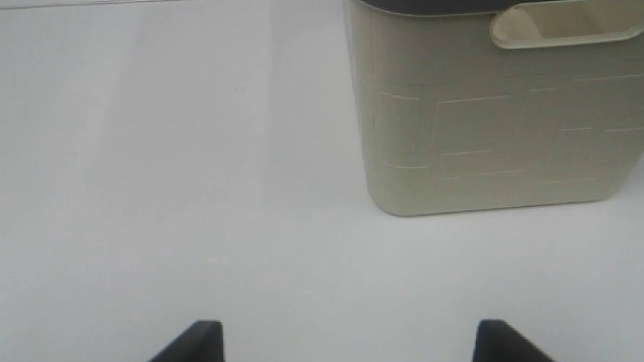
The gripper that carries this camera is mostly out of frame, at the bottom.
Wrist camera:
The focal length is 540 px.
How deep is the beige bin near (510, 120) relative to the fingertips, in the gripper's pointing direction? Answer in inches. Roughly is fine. 10
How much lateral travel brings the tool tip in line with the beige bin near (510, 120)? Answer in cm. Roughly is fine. 11 right
